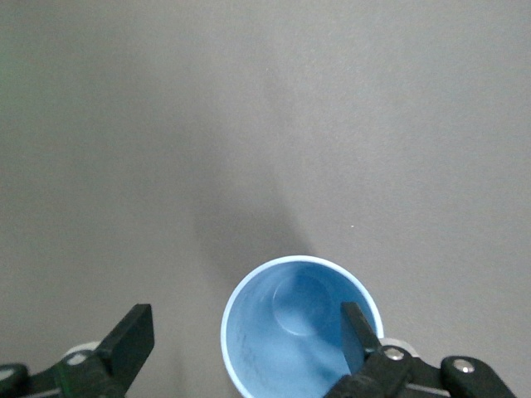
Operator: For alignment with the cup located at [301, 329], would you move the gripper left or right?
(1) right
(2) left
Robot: (1) right
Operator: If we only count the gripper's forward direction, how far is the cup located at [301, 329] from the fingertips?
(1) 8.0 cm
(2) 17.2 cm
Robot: (1) 8.0 cm
